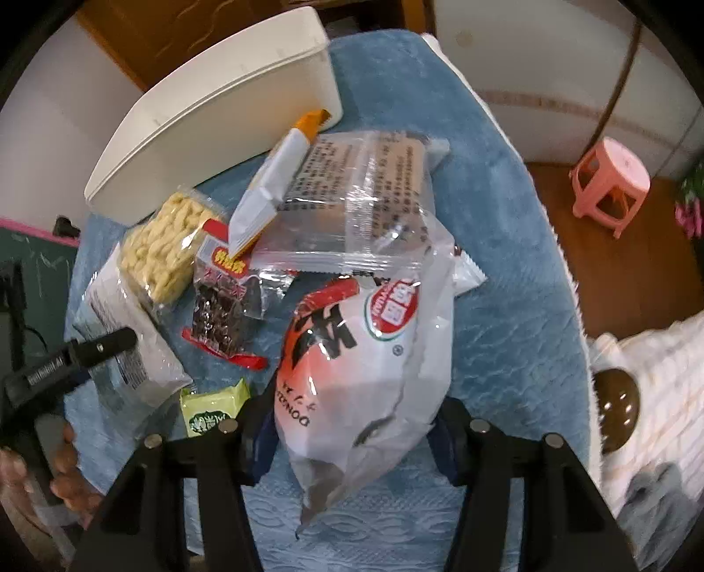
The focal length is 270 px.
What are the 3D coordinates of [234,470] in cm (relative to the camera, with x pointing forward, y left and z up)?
(6.1, 3.4, -4.9)

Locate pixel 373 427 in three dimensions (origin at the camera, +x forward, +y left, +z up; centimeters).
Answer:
(7.7, -0.6, -3.9)

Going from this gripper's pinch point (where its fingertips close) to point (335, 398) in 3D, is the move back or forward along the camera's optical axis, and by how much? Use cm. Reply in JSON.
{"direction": "back", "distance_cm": 5.2}

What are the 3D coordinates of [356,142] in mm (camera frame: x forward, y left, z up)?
(144, -2, 98)

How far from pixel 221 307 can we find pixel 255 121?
0.151m

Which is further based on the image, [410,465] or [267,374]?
[267,374]

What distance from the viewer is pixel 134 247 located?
0.163 m

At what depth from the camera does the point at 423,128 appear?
0.605ft

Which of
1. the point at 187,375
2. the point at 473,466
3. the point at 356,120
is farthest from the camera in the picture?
the point at 356,120

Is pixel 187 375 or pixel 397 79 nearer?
pixel 187 375

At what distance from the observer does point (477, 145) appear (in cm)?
17.1

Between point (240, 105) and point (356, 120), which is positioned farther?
point (356, 120)

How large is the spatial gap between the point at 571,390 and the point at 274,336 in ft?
0.636

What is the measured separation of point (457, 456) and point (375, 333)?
1.83 inches

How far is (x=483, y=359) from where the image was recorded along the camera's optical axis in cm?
13.8

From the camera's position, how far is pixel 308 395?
0.256 feet

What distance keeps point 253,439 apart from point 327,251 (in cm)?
9.2

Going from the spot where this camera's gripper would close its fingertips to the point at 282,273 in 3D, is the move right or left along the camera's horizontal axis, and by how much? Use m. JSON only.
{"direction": "left", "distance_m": 0.040}

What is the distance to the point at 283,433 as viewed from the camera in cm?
8.0

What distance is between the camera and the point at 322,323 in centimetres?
8.6

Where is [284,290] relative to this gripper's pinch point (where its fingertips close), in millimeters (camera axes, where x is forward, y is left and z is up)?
(19, 39, 43)

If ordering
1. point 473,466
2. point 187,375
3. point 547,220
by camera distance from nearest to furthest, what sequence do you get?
point 473,466 → point 547,220 → point 187,375

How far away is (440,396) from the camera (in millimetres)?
82

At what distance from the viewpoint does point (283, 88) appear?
14.7 centimetres

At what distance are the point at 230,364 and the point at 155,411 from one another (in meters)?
0.104

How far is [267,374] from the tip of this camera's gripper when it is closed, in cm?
6.5

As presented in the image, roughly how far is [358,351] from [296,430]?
0.107ft
